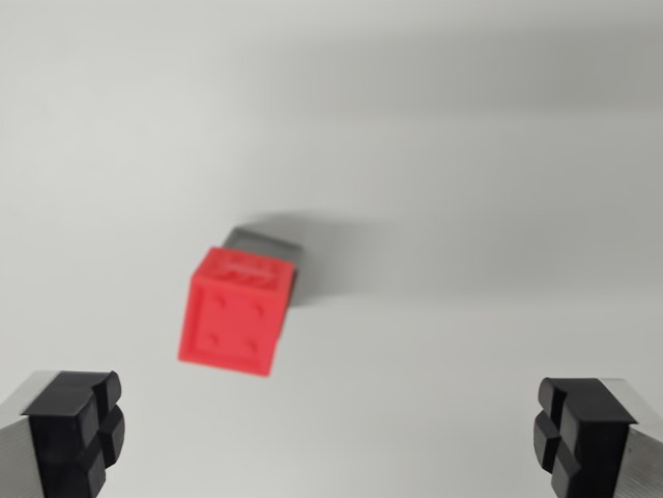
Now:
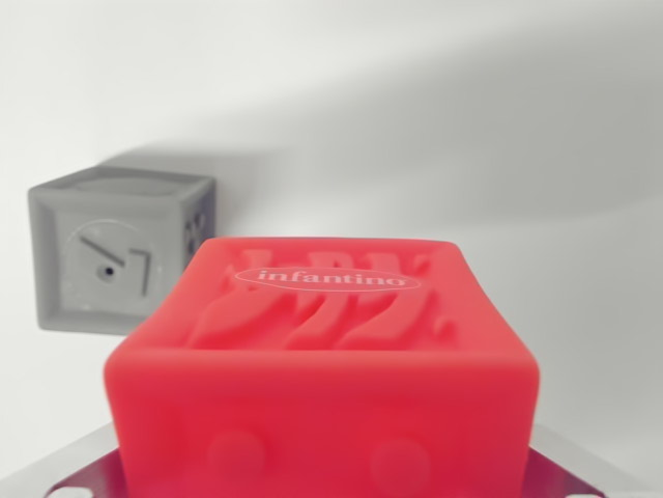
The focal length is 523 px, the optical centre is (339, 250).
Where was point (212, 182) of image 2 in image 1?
[300, 249]
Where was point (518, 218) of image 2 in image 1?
[469, 300]
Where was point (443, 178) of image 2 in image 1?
[432, 271]
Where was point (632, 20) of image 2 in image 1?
[550, 208]
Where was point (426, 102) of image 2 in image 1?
[431, 228]
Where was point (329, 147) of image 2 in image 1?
[371, 242]
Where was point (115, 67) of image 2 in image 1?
[260, 176]
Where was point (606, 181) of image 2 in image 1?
[521, 289]
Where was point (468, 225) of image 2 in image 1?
[441, 299]
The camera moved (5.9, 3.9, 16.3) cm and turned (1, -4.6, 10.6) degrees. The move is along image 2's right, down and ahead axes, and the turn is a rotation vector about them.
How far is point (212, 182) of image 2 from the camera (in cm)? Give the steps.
In image 1: (300, 249)
Lens distortion: small
With the camera's turn undone = (300, 249) rotated by (-1, 4.6, -10.6) degrees = (343, 261)
Shift in x = 343 - 212 = 131 px
Pixels from centre = 343 - 339 = 4 px
Depth = (focal length × move right - pixels from centre × move ahead) / shift = (523 × 5.9 - 4 × 16.3) / 131 = (3085.7 - 65.2) / 131 = 3020.5 / 131 = 23.1 cm
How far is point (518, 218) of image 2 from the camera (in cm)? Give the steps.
In image 1: (469, 300)
Lens distortion: small
With the camera's turn undone = (469, 300) rotated by (-1, 4.6, -10.6) degrees = (523, 281)
Shift in y = 281 - 218 = 63 px
Pixels from centre = 281 - 250 = 31 px
Depth = (focal length × move down - pixels from centre × move ahead) / shift = (523 × 3.9 - 31 × 16.3) / 63 = (2039.7 - 505.3) / 63 = 1534.4 / 63 = 24.4 cm
